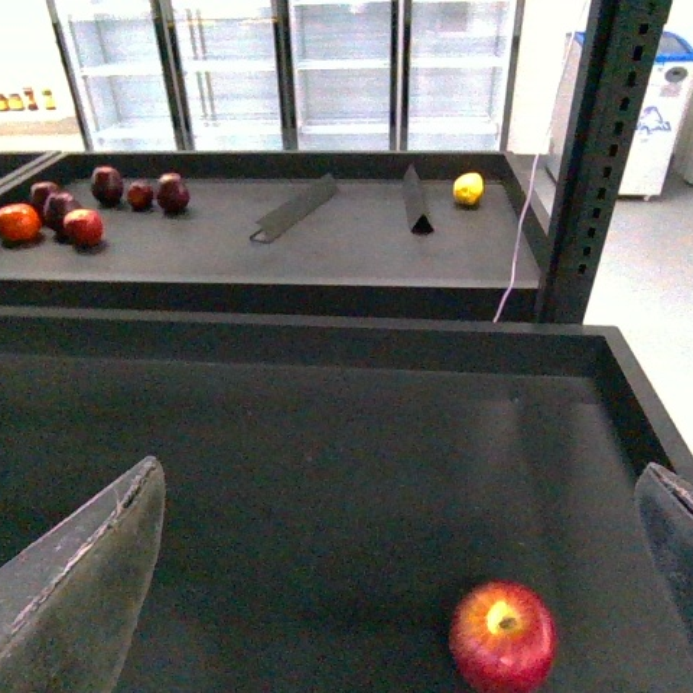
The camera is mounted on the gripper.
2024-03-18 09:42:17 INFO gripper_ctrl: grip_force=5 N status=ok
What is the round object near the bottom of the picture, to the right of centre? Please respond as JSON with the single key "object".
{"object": "apple"}
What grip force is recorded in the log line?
5 N
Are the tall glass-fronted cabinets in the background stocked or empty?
They appear empty.
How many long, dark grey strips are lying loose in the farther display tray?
Two
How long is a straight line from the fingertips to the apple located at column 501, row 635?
38.0 cm
